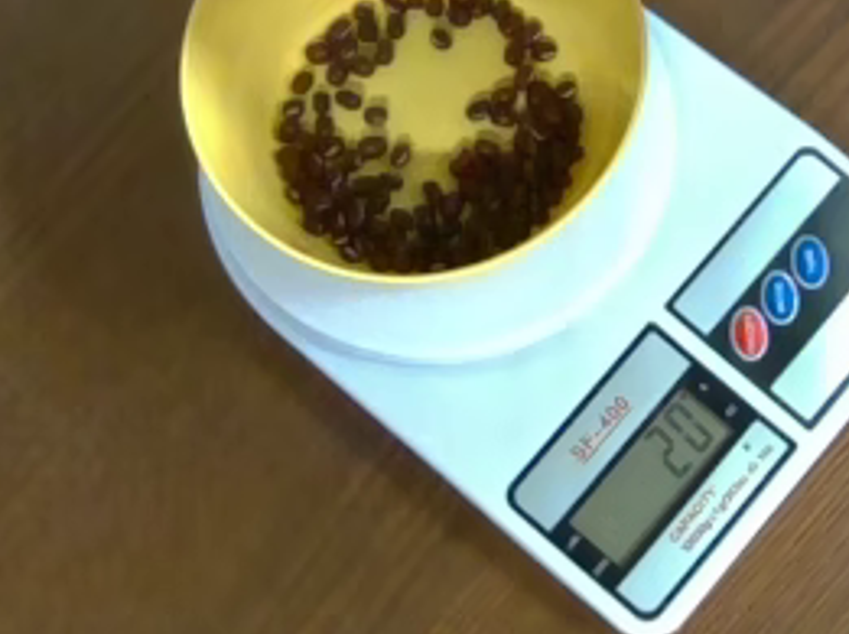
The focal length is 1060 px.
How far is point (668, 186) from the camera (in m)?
0.318
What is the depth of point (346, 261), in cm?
29.8
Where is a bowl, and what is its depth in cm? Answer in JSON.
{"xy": [261, 11], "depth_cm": 29.6}
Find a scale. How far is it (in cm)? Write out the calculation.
Pixel: (626, 382)
Endpoints: (407, 442), (730, 73)
Apparent size = √((730 − 407)² + (442 − 73)²) = 490 px
Actual size ≈ 15.1 cm
Distance = focal length × actual size ÷ apparent size = 1060 × 15.1 ÷ 490 = 32.7 cm
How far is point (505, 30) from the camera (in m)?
0.310
